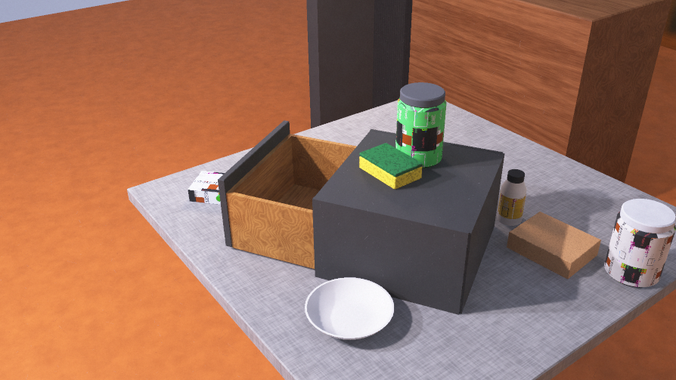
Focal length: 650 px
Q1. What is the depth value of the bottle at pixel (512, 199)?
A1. 117.6 centimeters.

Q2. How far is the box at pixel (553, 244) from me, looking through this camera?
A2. The depth is 109.8 centimeters.

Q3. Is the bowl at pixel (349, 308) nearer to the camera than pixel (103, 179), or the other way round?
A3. Should be the bowl at pixel (349, 308).

